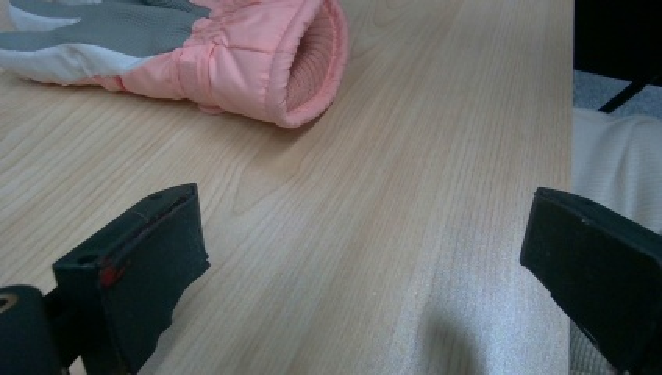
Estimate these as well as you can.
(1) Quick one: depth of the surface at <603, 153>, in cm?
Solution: ~18.8 cm
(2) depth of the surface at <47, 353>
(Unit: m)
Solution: ~0.052 m
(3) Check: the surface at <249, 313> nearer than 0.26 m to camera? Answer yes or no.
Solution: yes
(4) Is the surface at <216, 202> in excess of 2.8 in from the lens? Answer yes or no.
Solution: yes
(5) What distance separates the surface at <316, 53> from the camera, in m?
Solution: ~0.176 m
